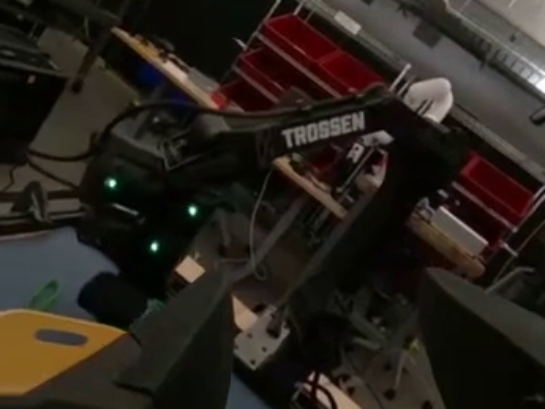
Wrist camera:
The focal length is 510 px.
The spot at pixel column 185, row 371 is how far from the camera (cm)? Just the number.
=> 7
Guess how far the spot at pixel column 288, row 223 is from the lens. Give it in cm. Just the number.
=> 311
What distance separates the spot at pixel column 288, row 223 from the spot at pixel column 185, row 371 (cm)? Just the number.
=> 304
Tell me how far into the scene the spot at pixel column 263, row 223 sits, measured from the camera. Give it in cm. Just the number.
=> 338
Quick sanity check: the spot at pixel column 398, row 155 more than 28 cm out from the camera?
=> Yes.
